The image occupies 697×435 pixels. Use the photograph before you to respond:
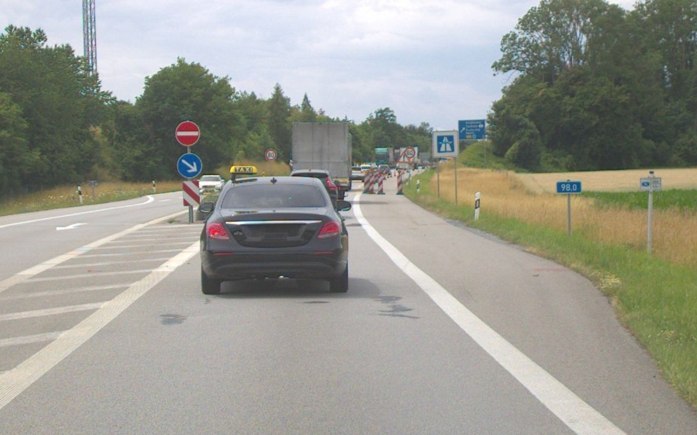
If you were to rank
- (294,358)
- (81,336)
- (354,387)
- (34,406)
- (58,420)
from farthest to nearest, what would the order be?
(81,336) > (294,358) > (354,387) > (34,406) > (58,420)

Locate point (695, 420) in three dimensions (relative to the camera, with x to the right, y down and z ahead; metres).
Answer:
(2.10, 1.23, 12.28)

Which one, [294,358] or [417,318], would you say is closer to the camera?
[294,358]

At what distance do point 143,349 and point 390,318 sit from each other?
4.13 metres

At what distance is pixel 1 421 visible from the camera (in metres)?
12.0

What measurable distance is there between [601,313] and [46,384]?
829 cm

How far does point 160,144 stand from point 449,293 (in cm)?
3774

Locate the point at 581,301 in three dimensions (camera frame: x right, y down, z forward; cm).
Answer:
(266, 95, 2300)

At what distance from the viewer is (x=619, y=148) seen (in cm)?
4366

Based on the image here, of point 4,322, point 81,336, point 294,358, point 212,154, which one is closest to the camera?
point 294,358

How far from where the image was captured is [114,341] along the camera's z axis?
1767 cm

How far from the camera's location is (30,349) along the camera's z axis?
55.5 feet

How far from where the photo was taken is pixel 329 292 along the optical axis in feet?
80.5

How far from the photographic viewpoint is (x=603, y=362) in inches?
629

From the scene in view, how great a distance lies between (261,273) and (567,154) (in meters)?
21.3

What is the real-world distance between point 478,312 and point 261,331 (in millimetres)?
2991

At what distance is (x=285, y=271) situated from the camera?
2332 cm

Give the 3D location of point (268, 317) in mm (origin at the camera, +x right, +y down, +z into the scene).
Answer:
(-822, 1015, 20550)

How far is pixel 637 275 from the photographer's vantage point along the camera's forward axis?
2420cm

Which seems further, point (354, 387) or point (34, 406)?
point (354, 387)

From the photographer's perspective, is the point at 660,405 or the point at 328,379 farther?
the point at 328,379

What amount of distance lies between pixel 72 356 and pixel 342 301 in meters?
7.06

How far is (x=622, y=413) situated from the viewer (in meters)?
12.8
